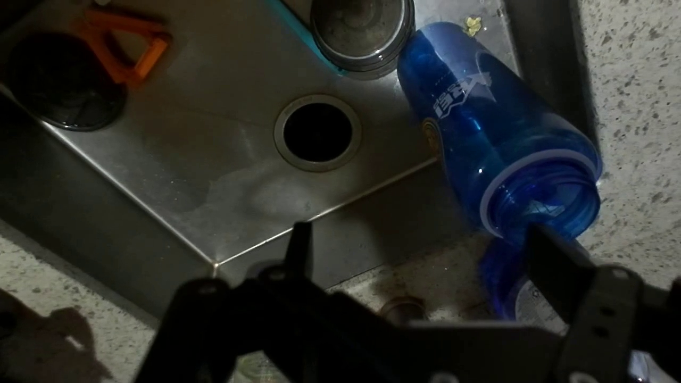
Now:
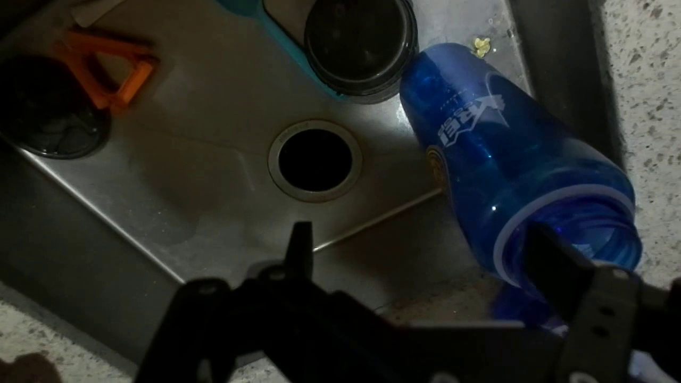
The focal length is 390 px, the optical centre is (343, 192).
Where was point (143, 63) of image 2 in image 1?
[159, 39]
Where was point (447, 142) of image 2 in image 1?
[441, 115]
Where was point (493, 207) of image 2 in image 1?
[480, 170]
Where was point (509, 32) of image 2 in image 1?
[499, 11]
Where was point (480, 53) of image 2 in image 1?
[471, 31]
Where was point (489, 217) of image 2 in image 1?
[476, 179]
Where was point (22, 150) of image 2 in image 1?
[43, 122]
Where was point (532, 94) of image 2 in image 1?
[518, 71]
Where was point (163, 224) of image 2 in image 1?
[175, 193]
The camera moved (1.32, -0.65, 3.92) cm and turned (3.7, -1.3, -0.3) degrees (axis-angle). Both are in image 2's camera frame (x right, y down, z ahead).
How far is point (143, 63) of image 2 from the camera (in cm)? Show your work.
Same point in image 1: (159, 39)
Lens distortion: small
Without the rotation = (159, 39) rotated by (-3.7, 1.3, 0.3) degrees = (174, 68)
Parallax in x = 174 - 143 = 31 px
Pixels from centre = 174 - 343 = -169 px
Depth = (focal length * move right - pixels from centre * move ahead) / parallax = (390 * 1.32 - (-169) * 3.92) / 31 = (514.8 - (-662.48)) / 31 = 1177.28 / 31 = 38.0 cm
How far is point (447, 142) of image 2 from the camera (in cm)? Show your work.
Same point in image 1: (441, 115)
Lens distortion: small
Without the rotation = (441, 115) rotated by (-3.7, 1.3, 0.3) degrees = (450, 141)
Parallax in x = 450 - 447 = 3 px, too small to triangulate
Estimated depth ≈ 26.5 cm
